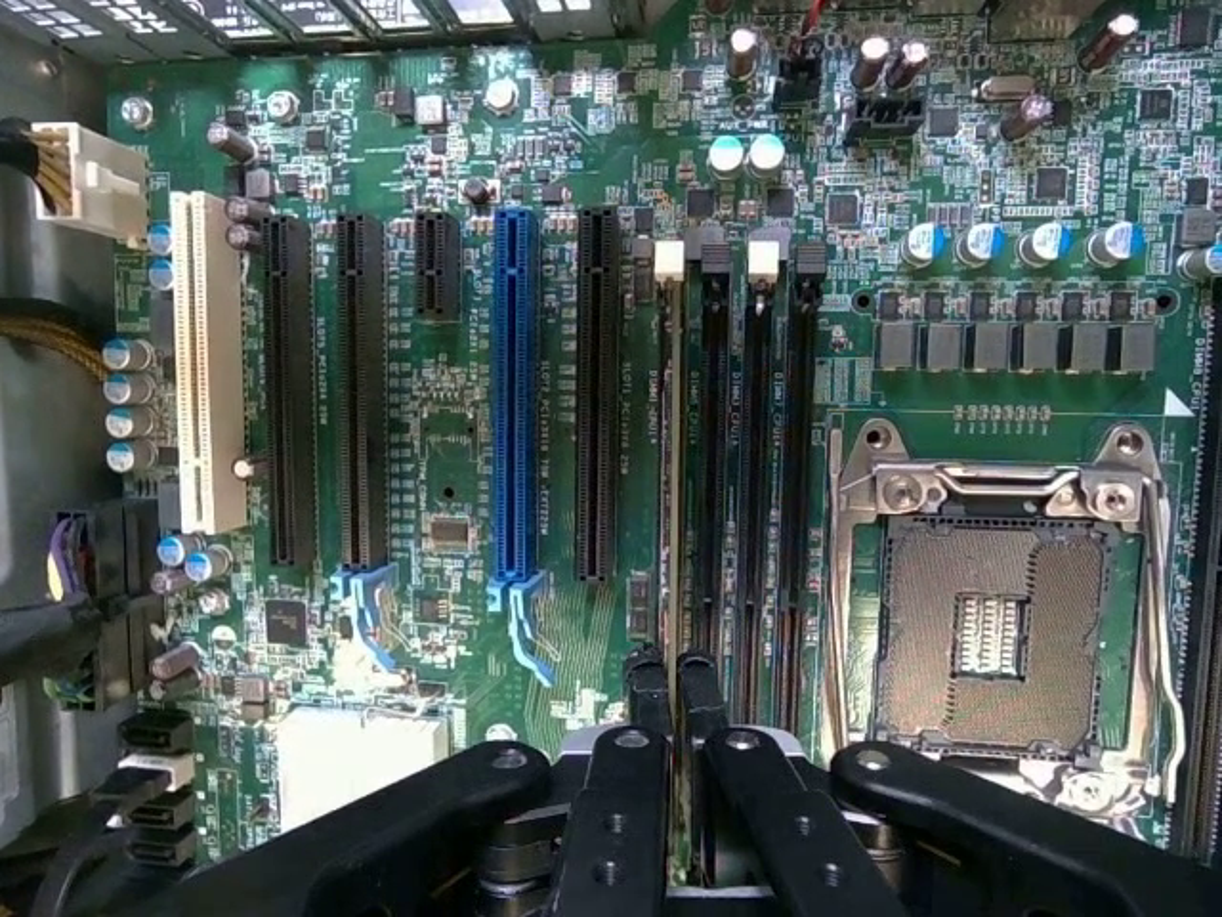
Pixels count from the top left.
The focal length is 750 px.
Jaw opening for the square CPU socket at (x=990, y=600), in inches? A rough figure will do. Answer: Approx. 2 in.
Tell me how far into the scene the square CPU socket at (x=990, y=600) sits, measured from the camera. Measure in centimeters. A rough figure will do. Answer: Approx. 18 cm.
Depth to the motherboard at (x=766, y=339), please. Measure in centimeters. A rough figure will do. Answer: Approx. 18 cm.
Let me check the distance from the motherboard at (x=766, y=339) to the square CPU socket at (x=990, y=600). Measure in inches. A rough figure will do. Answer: Approx. 3 in.
